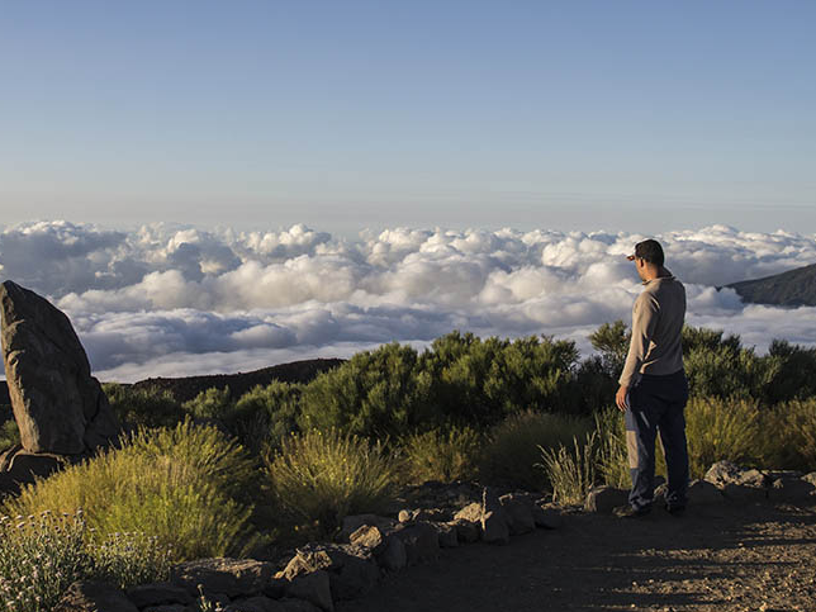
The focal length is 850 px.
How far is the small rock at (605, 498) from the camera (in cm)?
804.7
